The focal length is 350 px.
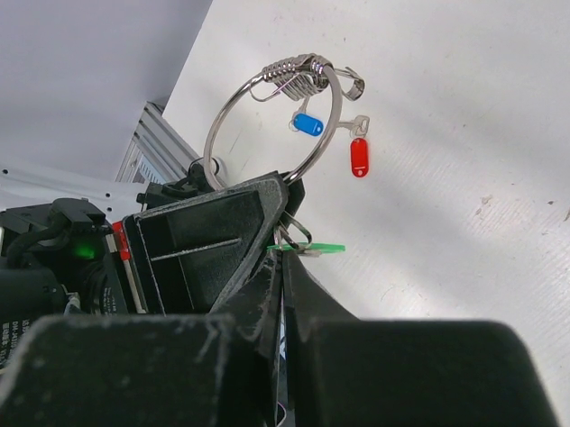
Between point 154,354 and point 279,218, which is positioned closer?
point 154,354

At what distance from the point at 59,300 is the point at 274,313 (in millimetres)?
185

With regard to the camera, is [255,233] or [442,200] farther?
[442,200]

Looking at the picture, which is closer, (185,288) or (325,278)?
(185,288)

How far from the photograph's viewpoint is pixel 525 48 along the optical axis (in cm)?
33.7

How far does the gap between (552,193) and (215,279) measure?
32.3 centimetres

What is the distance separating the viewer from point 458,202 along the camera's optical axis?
14.55 inches

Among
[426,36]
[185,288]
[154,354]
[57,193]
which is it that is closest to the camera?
[154,354]

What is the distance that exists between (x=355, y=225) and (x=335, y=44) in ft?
0.793

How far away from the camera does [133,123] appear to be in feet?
2.407

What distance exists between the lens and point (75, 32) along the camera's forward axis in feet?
1.854

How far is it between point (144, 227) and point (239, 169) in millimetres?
394

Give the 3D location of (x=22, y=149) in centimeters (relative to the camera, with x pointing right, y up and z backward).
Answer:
(-47.2, 11.4, -62.5)

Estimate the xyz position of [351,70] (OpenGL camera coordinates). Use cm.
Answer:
(8.4, 18.1, -44.4)

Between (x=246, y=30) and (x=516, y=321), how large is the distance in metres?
0.540

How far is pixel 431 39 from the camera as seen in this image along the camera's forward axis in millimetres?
390

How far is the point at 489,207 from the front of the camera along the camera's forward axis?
0.352 m

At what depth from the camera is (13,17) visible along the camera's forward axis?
0.507 meters

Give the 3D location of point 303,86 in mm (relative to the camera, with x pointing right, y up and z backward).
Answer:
(9, 66, -180)

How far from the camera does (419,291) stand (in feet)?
1.281

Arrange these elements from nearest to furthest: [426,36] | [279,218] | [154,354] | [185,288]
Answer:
1. [154,354]
2. [279,218]
3. [185,288]
4. [426,36]

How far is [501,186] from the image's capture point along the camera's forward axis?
1.136 ft

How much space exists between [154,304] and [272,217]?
0.078m
